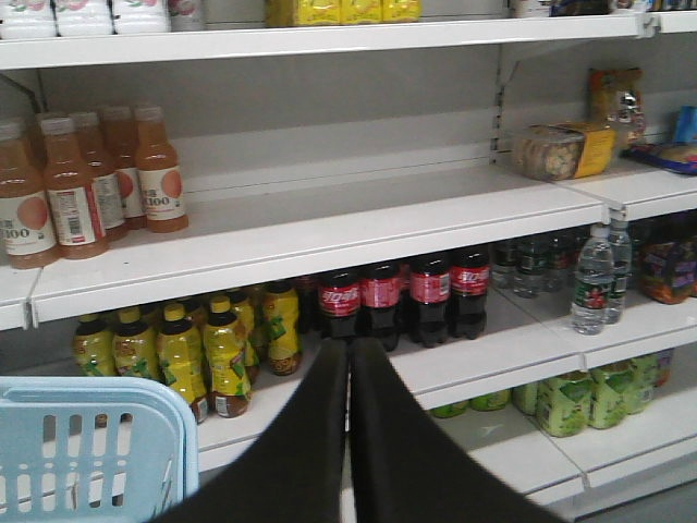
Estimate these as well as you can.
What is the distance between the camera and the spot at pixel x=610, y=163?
roughly 46.0 inches

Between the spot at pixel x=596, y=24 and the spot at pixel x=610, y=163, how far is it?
roughly 17.6 inches

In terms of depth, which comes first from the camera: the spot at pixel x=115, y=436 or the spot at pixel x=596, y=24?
the spot at pixel x=115, y=436

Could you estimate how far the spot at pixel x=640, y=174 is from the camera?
roughly 42.4 inches

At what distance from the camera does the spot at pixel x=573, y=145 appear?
roughly 40.5 inches

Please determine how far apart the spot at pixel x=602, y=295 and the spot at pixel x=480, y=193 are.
roughly 12.7 inches

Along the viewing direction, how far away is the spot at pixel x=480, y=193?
roughly 39.9 inches

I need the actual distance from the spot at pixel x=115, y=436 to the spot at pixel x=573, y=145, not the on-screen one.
roughly 36.7 inches

